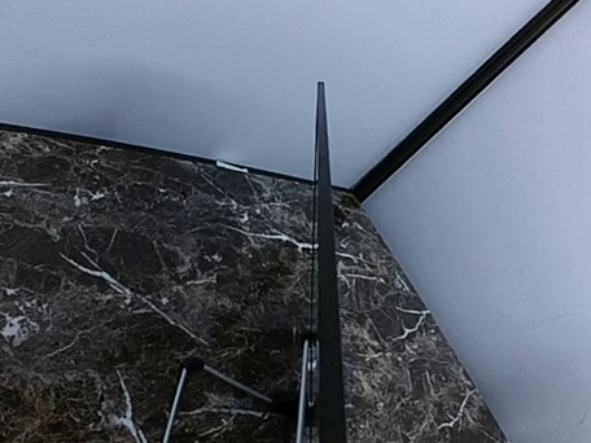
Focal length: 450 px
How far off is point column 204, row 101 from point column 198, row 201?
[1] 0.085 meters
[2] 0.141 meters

2

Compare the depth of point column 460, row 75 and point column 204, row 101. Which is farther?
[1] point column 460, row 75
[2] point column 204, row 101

1

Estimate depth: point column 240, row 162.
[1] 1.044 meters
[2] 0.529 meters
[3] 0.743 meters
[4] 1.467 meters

3

